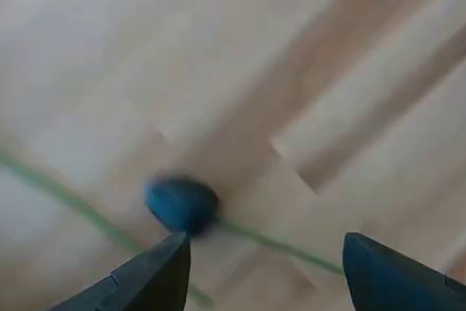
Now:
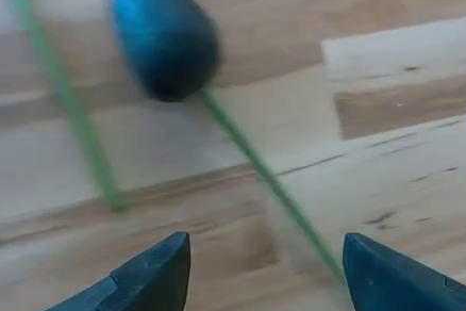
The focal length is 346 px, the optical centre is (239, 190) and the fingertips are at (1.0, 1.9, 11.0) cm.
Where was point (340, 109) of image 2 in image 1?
[305, 178]
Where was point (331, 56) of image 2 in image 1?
[282, 152]
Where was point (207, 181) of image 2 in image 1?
[252, 264]
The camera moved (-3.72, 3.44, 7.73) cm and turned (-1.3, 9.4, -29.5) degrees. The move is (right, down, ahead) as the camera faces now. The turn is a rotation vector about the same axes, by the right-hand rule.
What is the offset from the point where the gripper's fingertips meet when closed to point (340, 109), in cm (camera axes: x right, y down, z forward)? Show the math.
Same point in image 1: (305, 178)
Lens distortion: small
With the camera's turn undone = (305, 178) rotated by (1.3, -9.4, 29.5) degrees = (249, 190)
Disparity in x = 249 - 340 = -91 px
Pixels from centre = 249 - 239 = 10 px
Depth = (focal length * move right - pixels from centre * move ahead) / disparity = (346 * (-3.72) - 10 * 7.73) / (-91) = (-1287.12 - 77.3) / (-91) = -1364.42 / (-91) = 15.0 cm
Right of the camera = (x - centre x) * depth / focal length = (340 - 239) * 15.0 / 346 = 4.4 cm
Down from the camera = (y - centre y) * depth / focal length = (109 - 190) * 15.0 / 346 = -3.5 cm
Offset = (right, down, depth) - fingertips = (4.4, -3.5, 15.0) - (1.0, 1.9, 11.0) = (3.4, -5.4, 4.0) cm
Between the fingers? no
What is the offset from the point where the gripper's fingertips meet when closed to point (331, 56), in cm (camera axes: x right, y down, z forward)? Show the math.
Same point in image 1: (282, 152)
Lens distortion: small
With the camera's turn undone = (282, 152) rotated by (1.3, -9.4, 29.5) degrees = (242, 156)
Disparity in y = 156 - 56 = 100 px
Pixels from centre = 156 - 190 = -34 px
Depth = (focal length * move down - pixels from centre * move ahead) / disparity = (346 * 3.44 - (-34) * 7.73) / 100 = (1190.24 - (-262.82)) / 100 = 1453.06 / 100 = 14.5 cm
Right of the camera = (x - centre x) * depth / focal length = (331 - 239) * 14.5 / 346 = 3.9 cm
Down from the camera = (y - centre y) * depth / focal length = (56 - 190) * 14.5 / 346 = -5.6 cm
Offset = (right, down, depth) - fingertips = (3.9, -5.6, 14.5) - (1.0, 1.9, 11.0) = (2.9, -7.5, 3.5) cm
Between the fingers? no
